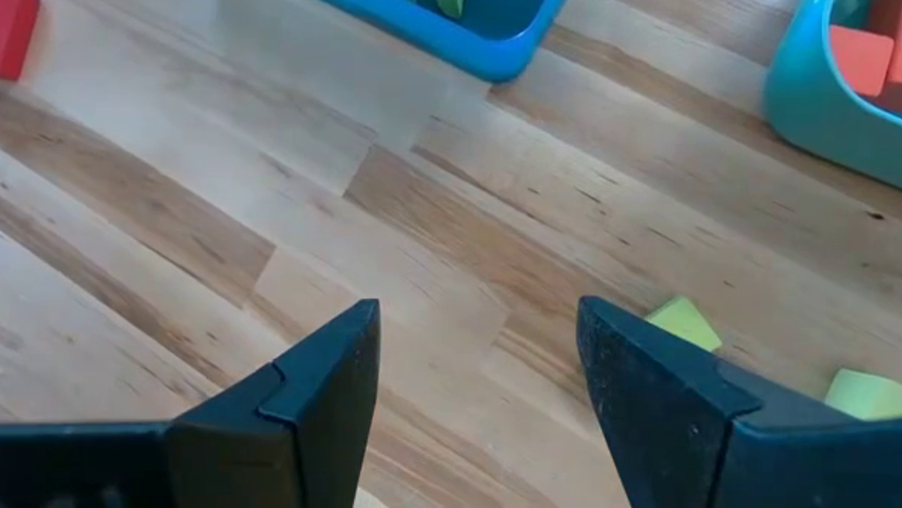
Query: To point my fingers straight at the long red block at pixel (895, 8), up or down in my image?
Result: Up.
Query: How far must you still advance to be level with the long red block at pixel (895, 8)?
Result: Around 16.7 cm.
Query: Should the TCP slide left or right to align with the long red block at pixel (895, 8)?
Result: Right.
